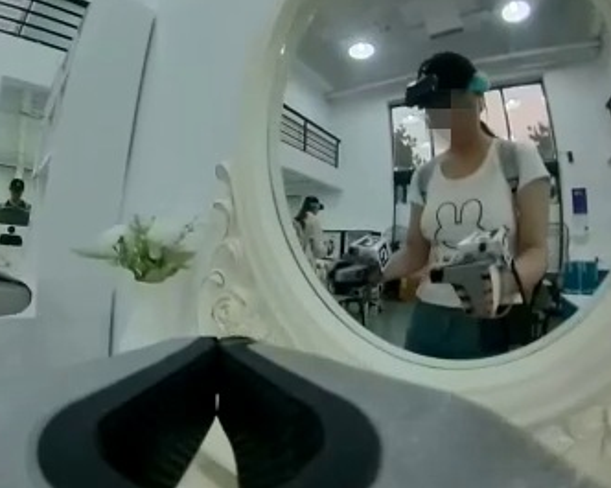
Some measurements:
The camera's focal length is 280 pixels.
Which sits further from the lens, the surface at (11,302) or the surface at (218,28)?
Answer: The surface at (218,28)
Which of the two, the surface at (135,396) or the surface at (234,210), is further from the camera?
Answer: The surface at (234,210)
Distance of the surface at (146,306) from the lens?
Answer: 437 mm
the depth at the surface at (34,282)?
Answer: 552 mm
